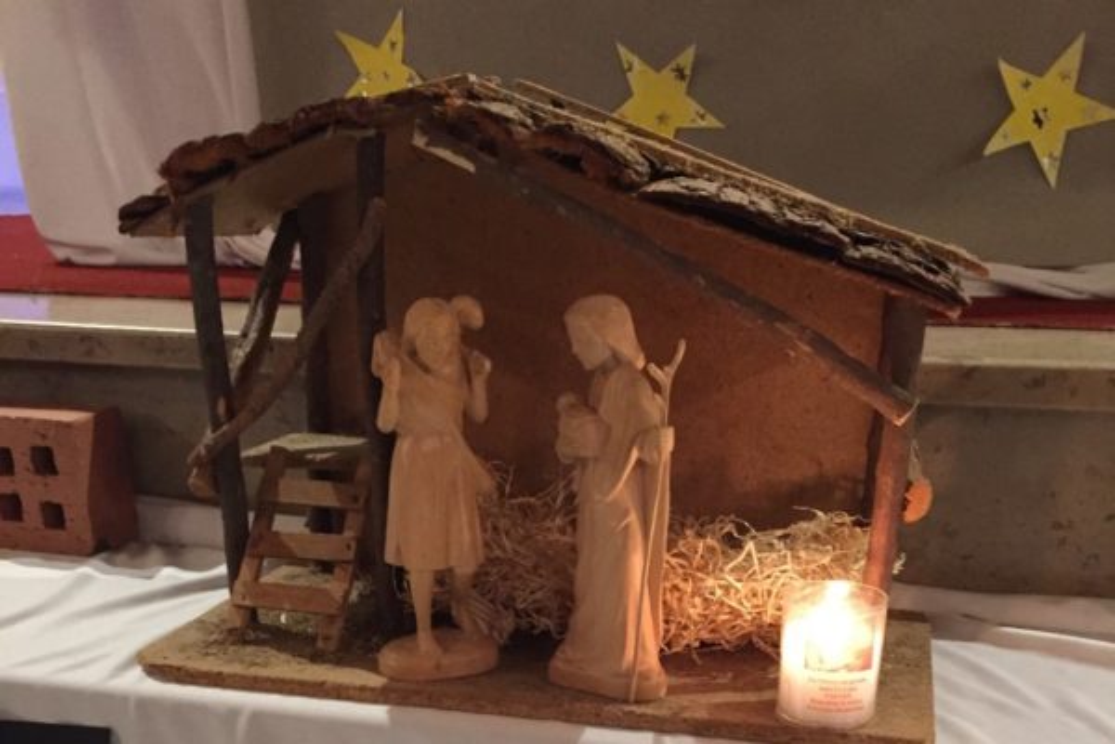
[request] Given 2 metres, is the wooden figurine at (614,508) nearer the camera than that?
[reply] yep
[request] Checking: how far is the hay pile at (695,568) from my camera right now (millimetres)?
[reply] I'd say 1044 millimetres.
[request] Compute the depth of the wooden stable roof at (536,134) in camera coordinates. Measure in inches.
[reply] That's 35.6 inches.
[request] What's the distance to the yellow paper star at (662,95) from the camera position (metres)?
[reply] Estimated at 1.366 metres.
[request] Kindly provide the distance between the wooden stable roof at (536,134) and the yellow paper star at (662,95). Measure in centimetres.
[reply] Straight line: 48.2 centimetres.
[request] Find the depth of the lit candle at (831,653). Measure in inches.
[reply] Estimated at 37.6 inches.
